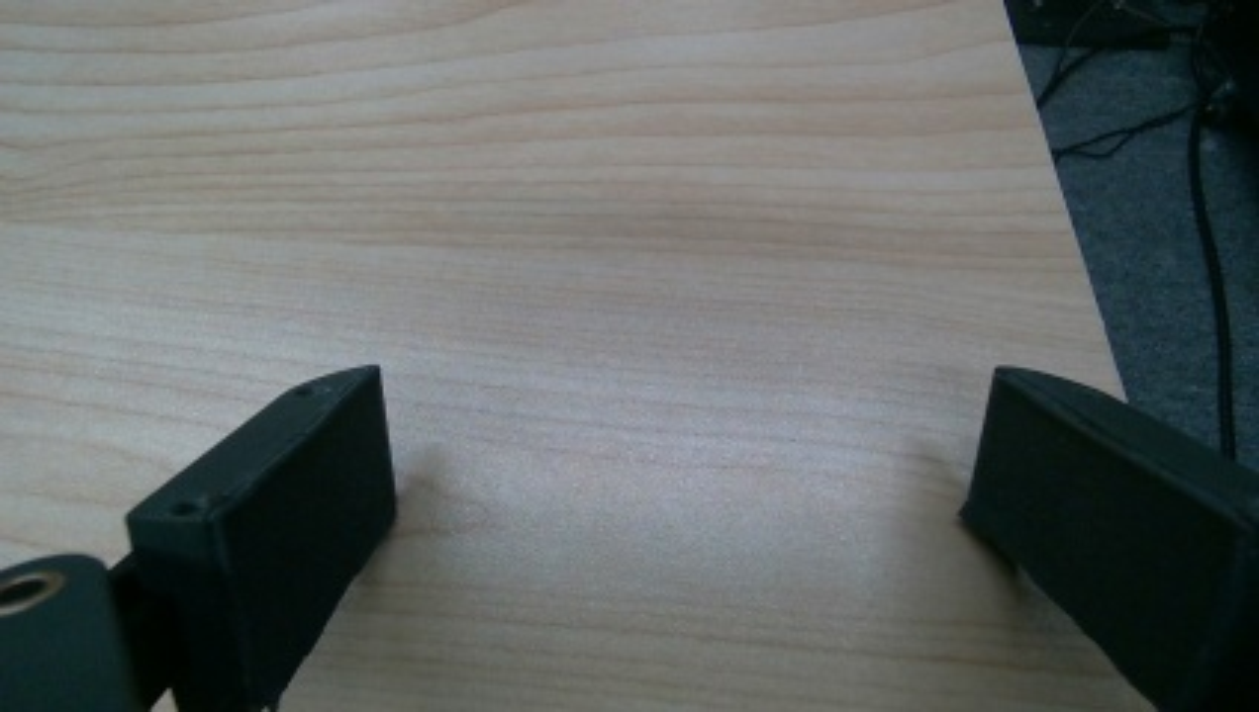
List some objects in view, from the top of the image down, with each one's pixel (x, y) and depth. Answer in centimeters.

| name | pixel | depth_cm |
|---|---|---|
| black cable | [1198, 72] | 106.7 |
| black cable | [1195, 134] | 104.6 |

